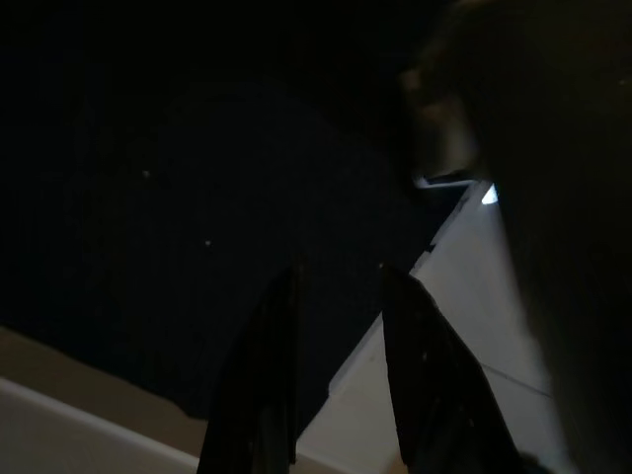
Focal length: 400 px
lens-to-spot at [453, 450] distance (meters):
0.067
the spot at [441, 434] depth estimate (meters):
0.070
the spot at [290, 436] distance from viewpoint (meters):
0.092
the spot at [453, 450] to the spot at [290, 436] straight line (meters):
0.040
